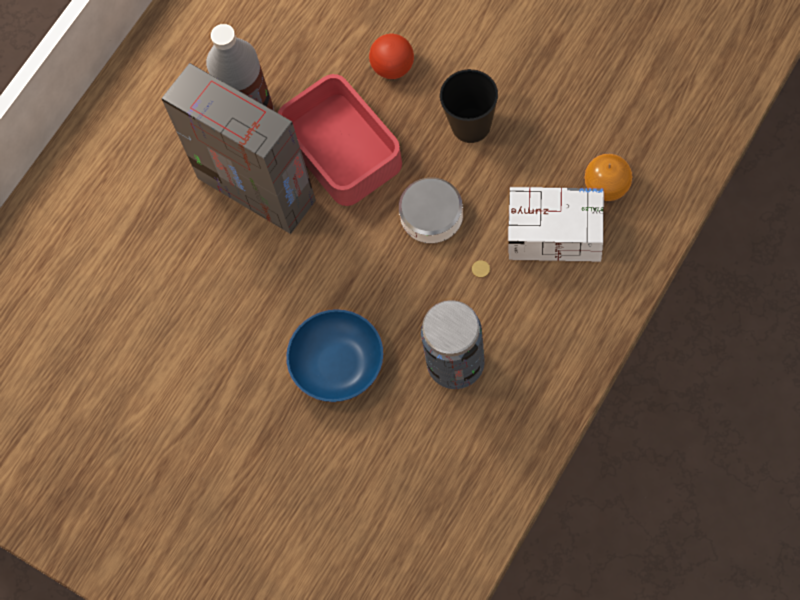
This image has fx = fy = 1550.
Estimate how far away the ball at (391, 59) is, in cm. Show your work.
True size ≈ 6.0 cm
Endpoints: (391, 34), (391, 78)
Apparent size = 78 − 34 = 44 px
Depth = focal length × true size ÷ apparent size = 1550 × 6.0 ÷ 44 = 211.4 cm
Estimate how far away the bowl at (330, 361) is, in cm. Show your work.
True size ≈ 12.3 cm
Endpoints: (313, 397), (355, 313)
Apparent size = √((355 − 313)² + (397 − 313)²) = 94 px
Depth = focal length × true size ÷ apparent size = 1550 × 12.3 ÷ 94 = 202.8 cm
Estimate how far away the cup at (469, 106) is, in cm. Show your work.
True size ≈ 10.0 cm
Endpoints: (469, 69), (469, 142)
Apparent size = 142 − 69 = 73 px
Depth = focal length × true size ÷ apparent size = 1550 × 10.0 ÷ 73 = 212.3 cm
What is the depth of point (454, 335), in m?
1.890
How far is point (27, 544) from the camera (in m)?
1.977
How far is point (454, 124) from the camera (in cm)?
208.6
